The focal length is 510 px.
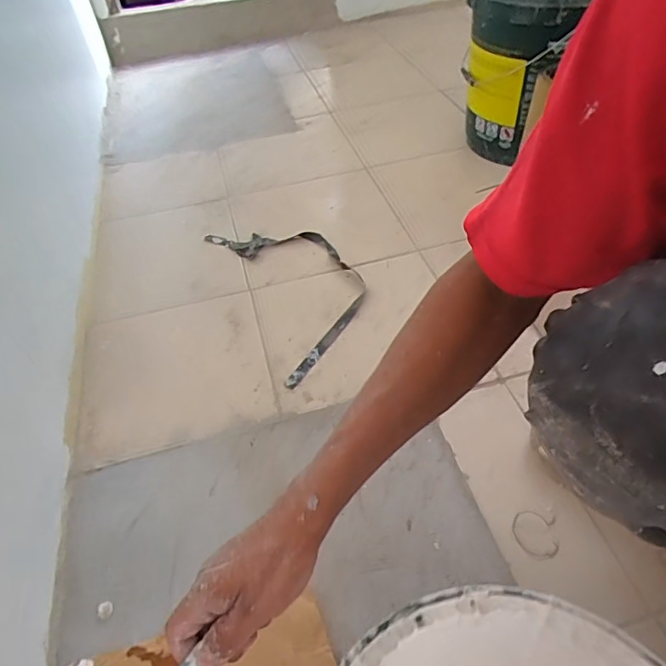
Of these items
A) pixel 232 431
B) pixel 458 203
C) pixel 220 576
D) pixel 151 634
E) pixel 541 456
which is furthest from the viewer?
pixel 458 203

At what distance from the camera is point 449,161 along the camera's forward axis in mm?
1123

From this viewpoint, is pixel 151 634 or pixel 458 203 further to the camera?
pixel 458 203

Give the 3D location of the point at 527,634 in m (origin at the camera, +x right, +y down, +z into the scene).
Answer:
(0.153, 0.237, 0.403)

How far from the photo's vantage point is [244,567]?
346 millimetres

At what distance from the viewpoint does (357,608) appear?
521 millimetres

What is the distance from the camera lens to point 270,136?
4.217 feet

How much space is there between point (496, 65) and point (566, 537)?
814mm

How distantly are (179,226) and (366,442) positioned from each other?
2.552 ft

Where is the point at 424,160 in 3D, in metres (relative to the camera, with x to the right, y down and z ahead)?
(0.201, -0.379, 1.129)

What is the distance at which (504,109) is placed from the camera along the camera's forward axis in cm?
99.7

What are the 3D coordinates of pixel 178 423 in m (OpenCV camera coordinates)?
(-0.206, 0.121, 0.683)

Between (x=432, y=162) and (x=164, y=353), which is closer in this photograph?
(x=164, y=353)

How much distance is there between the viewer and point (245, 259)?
0.924m

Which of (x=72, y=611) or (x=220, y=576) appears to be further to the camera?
(x=72, y=611)

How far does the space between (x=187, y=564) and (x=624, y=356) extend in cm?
52.8

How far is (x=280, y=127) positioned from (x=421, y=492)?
1027 mm

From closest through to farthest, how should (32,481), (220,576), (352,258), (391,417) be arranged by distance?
(220,576), (391,417), (352,258), (32,481)

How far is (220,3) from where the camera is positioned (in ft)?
5.801

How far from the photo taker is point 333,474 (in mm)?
378

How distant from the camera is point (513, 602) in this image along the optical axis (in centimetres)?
42.3

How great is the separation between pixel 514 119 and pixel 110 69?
133.5cm

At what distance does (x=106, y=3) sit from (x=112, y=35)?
0.356 feet
